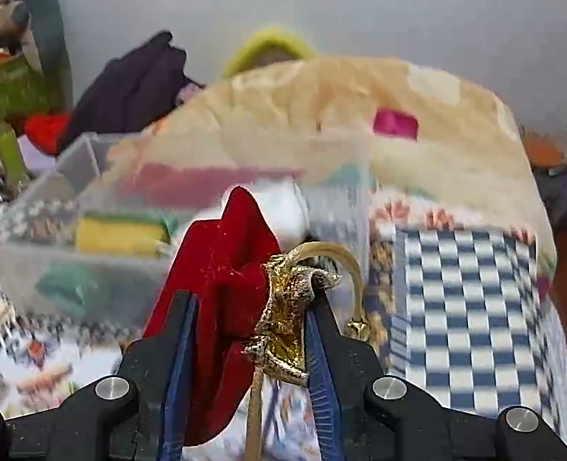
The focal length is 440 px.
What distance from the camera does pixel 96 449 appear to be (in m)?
0.059

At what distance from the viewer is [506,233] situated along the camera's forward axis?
34.3 centimetres

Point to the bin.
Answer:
(173, 217)

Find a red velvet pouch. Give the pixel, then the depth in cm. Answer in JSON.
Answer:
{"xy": [224, 290], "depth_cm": 11.5}

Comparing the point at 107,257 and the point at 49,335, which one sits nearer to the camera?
the point at 107,257

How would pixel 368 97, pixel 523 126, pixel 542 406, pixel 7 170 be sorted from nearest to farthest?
1. pixel 542 406
2. pixel 368 97
3. pixel 7 170
4. pixel 523 126

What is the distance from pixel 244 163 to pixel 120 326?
6.45 inches

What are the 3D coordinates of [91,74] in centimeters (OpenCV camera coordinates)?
(-82.7, -67.0, 171.3)

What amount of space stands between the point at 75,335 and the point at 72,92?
1827mm

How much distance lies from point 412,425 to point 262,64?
5.427 feet

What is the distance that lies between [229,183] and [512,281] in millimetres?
242

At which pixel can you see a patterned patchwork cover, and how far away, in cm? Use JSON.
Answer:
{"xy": [465, 297], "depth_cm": 29.4}

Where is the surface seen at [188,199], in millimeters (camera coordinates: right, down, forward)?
(-85, -27, 392)

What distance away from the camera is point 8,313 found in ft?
1.008

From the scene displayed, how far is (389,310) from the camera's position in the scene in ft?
0.966

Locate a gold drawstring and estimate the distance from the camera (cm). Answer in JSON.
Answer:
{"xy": [286, 333], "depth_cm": 11.6}

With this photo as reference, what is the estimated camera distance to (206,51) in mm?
1605

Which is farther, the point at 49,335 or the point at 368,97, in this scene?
the point at 368,97

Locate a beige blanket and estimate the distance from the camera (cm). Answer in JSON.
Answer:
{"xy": [365, 103], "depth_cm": 80.7}

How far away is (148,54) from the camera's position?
3.319 feet

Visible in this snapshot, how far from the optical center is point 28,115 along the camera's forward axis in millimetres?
1540

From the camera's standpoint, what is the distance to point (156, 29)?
1.570 meters
